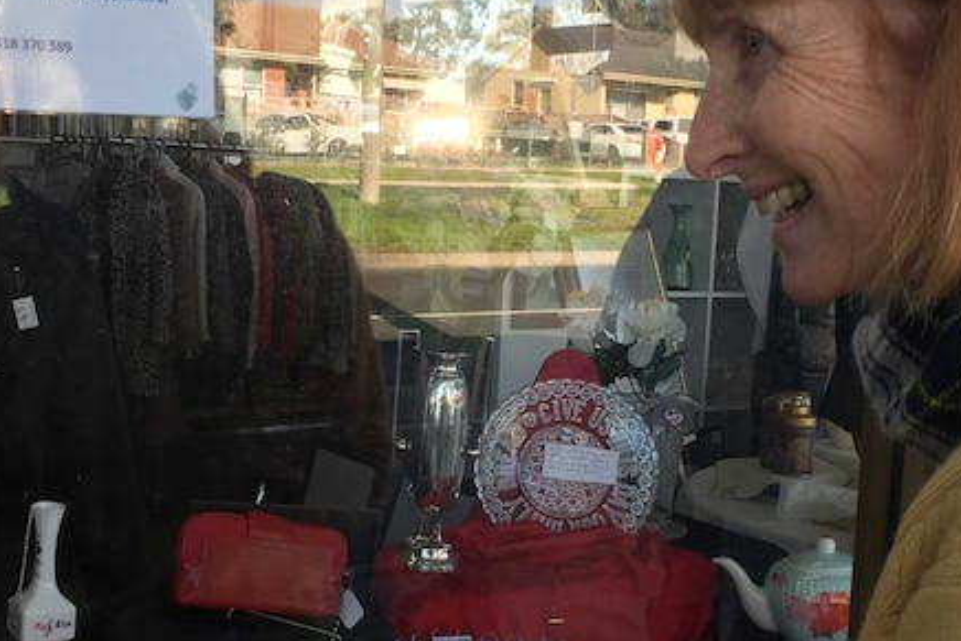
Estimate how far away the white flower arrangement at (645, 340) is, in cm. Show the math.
Edges: (642, 297), (642, 395)
True size ≈ 17.6 cm
Size in pixels = 395 - 297 = 98 px
Focal length ≈ 1330 px
Depth = focal length × true size / size in pixels = 1330 × 17.6 / 98 = 238.9 cm
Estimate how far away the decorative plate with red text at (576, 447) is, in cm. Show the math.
Edges: (476, 461), (657, 461)
True size ≈ 27.9 cm
Size in pixels = 657 - 476 = 181 px
Depth = focal length × true size / size in pixels = 1330 × 27.9 / 181 = 205.0 cm
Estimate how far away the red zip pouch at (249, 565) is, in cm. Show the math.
Edges: (176, 553), (346, 572)
True size ≈ 23.5 cm
Size in pixels = √((346 - 176)² + (572 - 553)²) = 171 px
Depth = focal length × true size / size in pixels = 1330 × 23.5 / 171 = 182.8 cm
